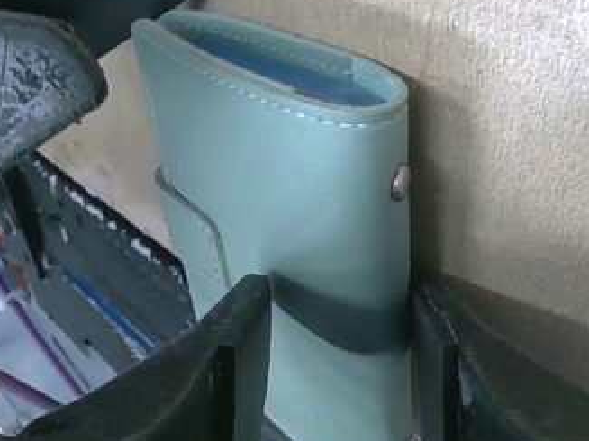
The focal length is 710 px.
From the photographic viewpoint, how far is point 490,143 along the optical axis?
11.8 centimetres

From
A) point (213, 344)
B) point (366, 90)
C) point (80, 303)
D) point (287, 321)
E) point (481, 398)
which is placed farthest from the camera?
point (80, 303)

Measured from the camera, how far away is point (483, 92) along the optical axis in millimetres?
115

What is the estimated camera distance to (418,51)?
0.399ft

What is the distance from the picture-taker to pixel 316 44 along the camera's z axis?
0.14 meters

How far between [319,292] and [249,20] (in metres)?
0.06

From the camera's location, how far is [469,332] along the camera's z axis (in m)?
0.11

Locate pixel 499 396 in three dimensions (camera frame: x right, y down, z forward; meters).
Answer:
(0.024, 0.021, 0.081)

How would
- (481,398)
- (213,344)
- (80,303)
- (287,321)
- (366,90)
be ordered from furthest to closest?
(80,303) → (287,321) → (366,90) → (213,344) → (481,398)

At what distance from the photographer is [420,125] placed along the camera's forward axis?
0.13m

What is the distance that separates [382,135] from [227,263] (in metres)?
0.07

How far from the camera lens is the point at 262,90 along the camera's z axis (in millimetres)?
127

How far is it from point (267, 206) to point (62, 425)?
2.89 inches

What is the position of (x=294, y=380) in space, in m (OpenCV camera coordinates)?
(0.000, 0.038, 0.169)

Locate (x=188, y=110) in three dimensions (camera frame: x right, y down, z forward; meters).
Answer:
(-0.022, -0.023, 0.148)

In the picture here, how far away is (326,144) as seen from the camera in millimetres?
119

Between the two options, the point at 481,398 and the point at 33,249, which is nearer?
the point at 481,398

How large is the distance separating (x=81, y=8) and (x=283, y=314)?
84mm

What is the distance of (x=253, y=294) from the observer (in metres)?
0.13

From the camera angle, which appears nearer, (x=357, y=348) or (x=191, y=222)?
(x=357, y=348)

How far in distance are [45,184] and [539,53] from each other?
0.899ft

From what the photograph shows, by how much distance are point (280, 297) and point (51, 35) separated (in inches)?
2.93

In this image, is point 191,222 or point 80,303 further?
point 80,303
